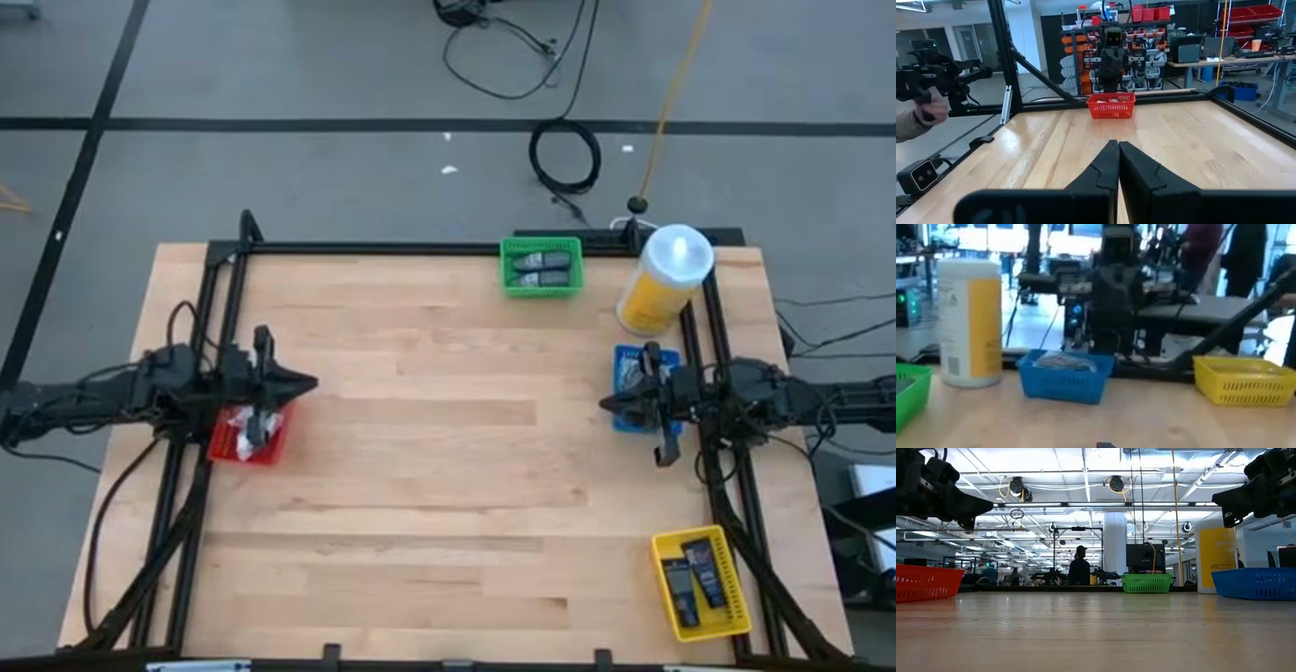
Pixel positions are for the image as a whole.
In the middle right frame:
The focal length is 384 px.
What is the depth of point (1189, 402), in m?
0.622
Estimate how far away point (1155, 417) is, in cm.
56.2
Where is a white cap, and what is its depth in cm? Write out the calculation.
Position in the image: (968, 269)
Endpoints: (937, 268), (999, 268)
Span in pixels = 999 - 937 = 62 px
Real span ~ 9.4 cm
Depth = focal length * real span / span in pixels = 384 * 9.4 / 62 = 58.2 cm
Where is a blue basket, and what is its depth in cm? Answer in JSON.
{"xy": [1066, 375], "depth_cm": 59.6}
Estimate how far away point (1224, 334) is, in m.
0.732
